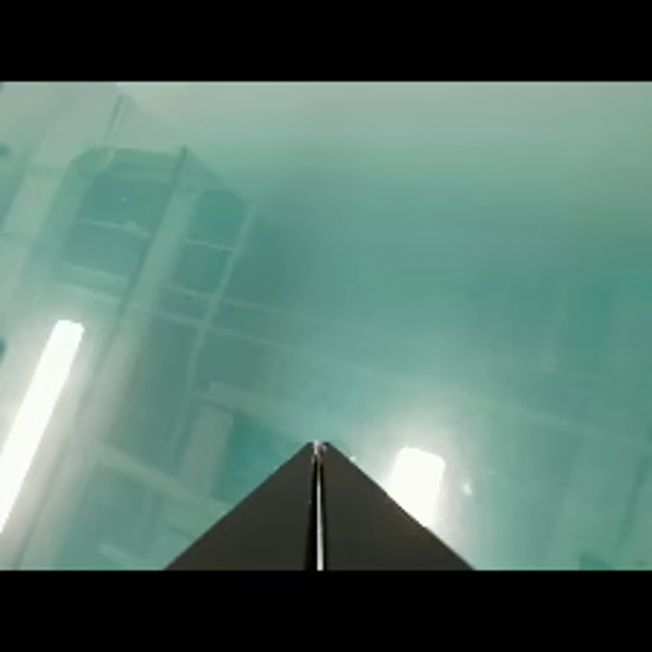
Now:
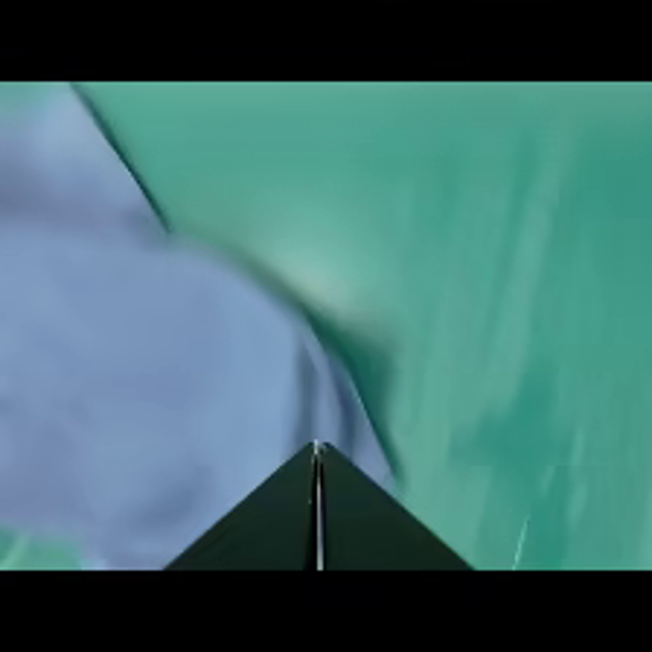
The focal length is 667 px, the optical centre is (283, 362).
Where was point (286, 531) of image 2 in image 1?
on the gripper
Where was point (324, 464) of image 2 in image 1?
on the gripper
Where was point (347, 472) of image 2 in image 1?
on the gripper
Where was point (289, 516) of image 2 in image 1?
on the gripper
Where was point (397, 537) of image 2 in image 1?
on the gripper
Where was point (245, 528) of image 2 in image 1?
on the gripper
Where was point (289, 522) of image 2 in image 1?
on the gripper
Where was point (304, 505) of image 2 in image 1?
on the gripper
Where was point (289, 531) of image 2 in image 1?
on the gripper
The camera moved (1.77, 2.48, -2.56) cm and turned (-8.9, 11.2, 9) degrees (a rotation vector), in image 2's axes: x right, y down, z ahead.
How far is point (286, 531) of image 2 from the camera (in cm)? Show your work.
Match in image 1: it moves with the camera, so can't triangulate
Depth ≈ 11.9 cm
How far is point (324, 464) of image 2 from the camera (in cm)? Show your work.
Match in image 1: it moves with the camera, so can't triangulate
Depth ≈ 15.3 cm
